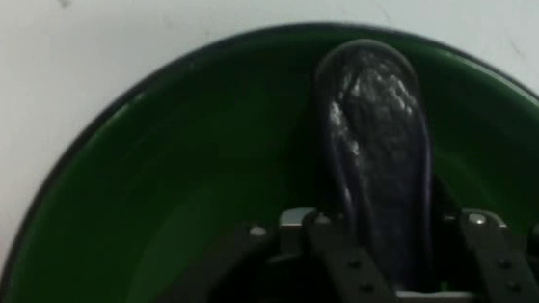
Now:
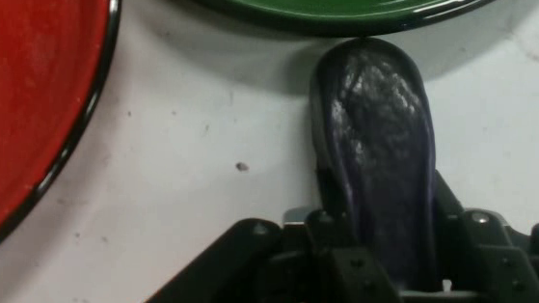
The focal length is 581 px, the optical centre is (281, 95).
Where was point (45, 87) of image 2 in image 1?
out of view
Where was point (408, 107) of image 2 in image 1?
moved
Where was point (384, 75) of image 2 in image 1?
moved
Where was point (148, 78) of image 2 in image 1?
out of view
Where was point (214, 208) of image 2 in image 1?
out of view
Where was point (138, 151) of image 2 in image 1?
out of view
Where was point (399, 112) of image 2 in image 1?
moved
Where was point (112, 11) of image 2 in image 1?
out of view
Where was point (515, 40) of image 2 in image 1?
out of view
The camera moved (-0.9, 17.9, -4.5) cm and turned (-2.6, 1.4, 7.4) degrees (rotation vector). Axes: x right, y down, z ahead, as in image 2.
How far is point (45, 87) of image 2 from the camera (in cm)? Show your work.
Same point in image 1: out of view, so can't triangulate
Depth ≈ 23.4 cm
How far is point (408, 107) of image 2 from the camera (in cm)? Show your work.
Same point in image 1: it moved, so can't triangulate
Depth ≈ 17.0 cm
